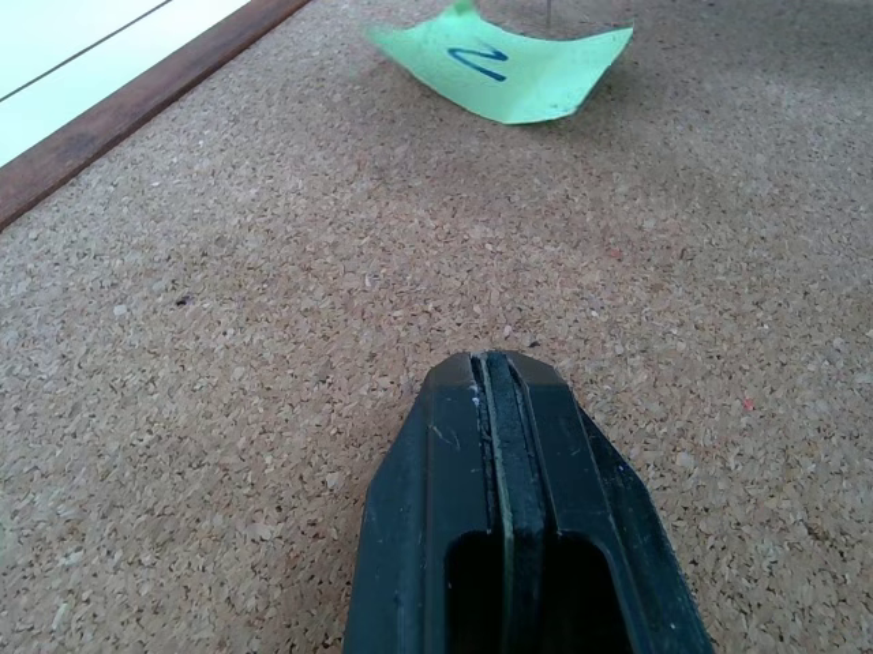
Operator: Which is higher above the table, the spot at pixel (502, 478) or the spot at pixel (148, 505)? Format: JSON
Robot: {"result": "spot at pixel (502, 478)"}
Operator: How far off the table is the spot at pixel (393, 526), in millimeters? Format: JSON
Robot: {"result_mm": 29}
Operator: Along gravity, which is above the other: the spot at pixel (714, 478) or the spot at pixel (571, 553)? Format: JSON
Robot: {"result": "spot at pixel (571, 553)"}
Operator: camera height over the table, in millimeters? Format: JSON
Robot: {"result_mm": 93}
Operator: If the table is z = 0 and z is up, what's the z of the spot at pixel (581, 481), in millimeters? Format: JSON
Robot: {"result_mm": 31}
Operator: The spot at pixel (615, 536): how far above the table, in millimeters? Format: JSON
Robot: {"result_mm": 33}
